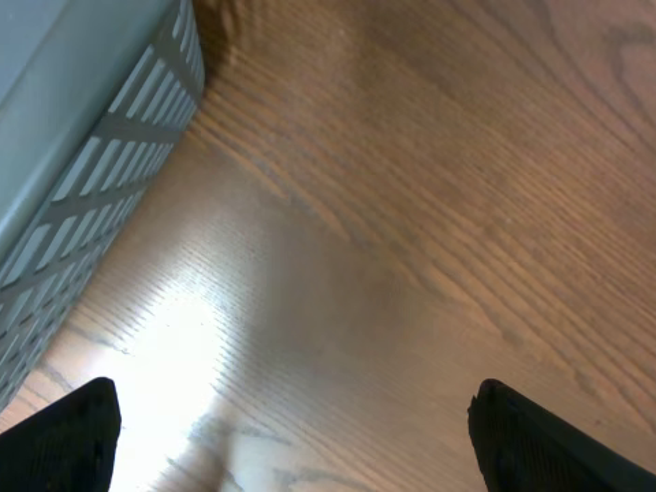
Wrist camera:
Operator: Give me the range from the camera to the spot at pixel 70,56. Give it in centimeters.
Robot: 10.4 cm.
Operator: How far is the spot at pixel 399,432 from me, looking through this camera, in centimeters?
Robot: 41.1 cm.
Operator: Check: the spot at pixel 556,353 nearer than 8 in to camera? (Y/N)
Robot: N.
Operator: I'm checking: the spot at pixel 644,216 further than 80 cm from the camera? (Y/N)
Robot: N.
